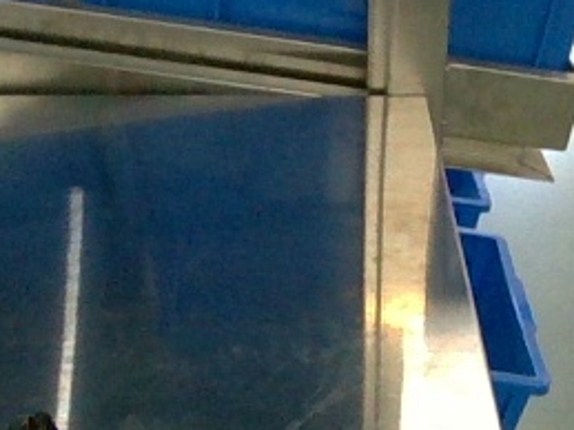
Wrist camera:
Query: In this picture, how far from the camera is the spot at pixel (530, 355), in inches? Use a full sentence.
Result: From the viewpoint of this photo, the spot at pixel (530, 355) is 39.8 in away.
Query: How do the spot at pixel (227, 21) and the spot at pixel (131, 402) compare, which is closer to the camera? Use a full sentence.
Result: Of the spot at pixel (227, 21) and the spot at pixel (131, 402), the shallower in depth is the spot at pixel (131, 402).
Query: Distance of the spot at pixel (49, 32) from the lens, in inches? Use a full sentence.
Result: Looking through the camera, the spot at pixel (49, 32) is about 31.2 in away.
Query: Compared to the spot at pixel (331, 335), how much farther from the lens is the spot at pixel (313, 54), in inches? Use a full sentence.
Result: The additional distance from the camera to the spot at pixel (313, 54), beyond the spot at pixel (331, 335), is 12.8 in.
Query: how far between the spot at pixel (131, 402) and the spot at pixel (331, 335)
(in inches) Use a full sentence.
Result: A string stretched from the spot at pixel (131, 402) to the spot at pixel (331, 335) would measure 4.3 in.
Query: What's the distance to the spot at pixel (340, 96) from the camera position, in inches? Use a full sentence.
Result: From the viewpoint of this photo, the spot at pixel (340, 96) is 29.8 in away.
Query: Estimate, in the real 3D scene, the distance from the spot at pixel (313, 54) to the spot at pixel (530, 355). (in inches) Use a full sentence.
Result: The spot at pixel (313, 54) and the spot at pixel (530, 355) sit about 17.9 in from each other.
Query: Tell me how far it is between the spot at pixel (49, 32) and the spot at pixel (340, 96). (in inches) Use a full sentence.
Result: distance from the spot at pixel (49, 32) to the spot at pixel (340, 96) is roughly 10.3 in
